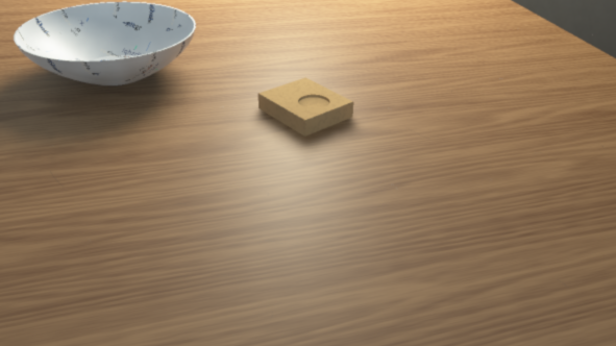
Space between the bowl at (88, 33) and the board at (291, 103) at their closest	4 in
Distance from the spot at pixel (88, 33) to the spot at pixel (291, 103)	11 in
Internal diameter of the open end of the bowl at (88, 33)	7 in
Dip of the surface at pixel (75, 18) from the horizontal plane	57 degrees
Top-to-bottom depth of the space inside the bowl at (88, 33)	2 in
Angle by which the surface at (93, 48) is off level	32 degrees
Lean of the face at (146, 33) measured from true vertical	52 degrees
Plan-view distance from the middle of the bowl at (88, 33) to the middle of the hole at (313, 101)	9 in
